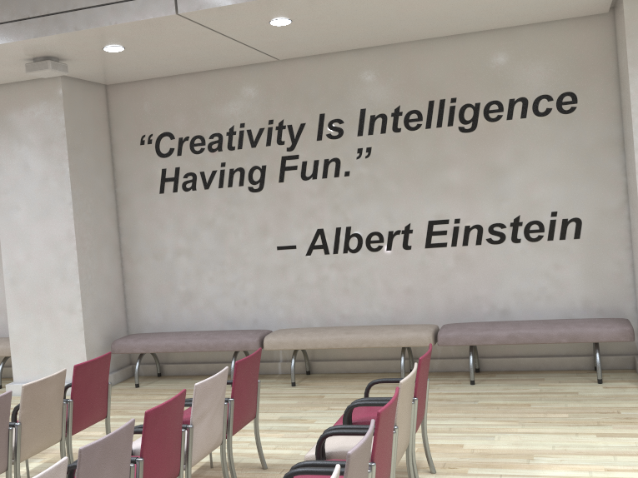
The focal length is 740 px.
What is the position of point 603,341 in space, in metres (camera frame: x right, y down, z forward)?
(2.63, 0.95, 6.83)

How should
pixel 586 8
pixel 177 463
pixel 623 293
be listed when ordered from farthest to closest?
pixel 623 293 > pixel 586 8 > pixel 177 463

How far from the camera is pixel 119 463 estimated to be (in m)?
3.65

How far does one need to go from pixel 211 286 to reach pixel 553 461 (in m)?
4.68

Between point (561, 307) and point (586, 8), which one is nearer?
point (586, 8)

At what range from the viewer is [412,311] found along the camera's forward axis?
794 centimetres

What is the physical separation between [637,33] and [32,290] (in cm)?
674

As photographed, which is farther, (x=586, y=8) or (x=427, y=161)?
(x=427, y=161)

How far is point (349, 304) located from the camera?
26.7ft

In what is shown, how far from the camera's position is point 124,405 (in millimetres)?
7585

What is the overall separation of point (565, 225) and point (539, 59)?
1.69 metres

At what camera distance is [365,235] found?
804 centimetres

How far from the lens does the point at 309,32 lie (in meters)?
6.91

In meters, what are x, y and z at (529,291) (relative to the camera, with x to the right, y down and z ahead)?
(2.16, 0.53, 7.55)

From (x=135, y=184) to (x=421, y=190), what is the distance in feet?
11.3

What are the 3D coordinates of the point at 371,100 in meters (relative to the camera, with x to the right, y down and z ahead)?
(0.57, -1.50, 7.91)

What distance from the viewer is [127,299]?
8.99 meters

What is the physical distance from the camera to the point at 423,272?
7875 mm

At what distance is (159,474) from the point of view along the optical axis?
4.06 metres

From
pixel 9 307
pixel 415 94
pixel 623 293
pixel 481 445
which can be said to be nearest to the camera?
pixel 481 445

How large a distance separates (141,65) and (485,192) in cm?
387

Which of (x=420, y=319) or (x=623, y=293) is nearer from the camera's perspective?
(x=623, y=293)

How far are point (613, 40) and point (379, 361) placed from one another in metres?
4.07
